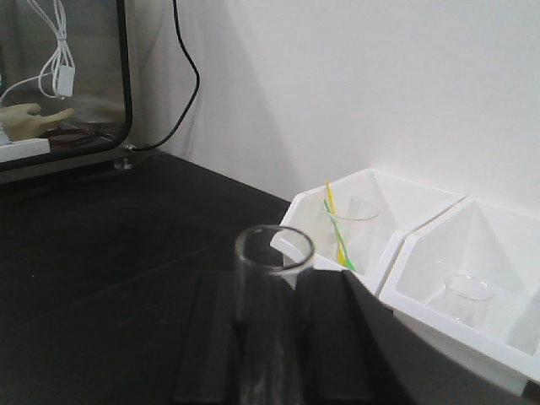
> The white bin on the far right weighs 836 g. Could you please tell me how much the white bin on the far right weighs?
836 g
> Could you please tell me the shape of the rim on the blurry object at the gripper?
Round, like a ring
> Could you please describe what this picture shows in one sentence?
A blurry, translucent object with a round rim is in front of dark gripper fingers over a black surface, with white bins holding clear containers on the right and a dark-framed object with white cables nearby at the upper left.
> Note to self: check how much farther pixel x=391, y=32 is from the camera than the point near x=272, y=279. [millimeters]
537 millimeters
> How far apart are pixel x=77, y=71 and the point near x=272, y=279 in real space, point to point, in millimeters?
882 millimeters
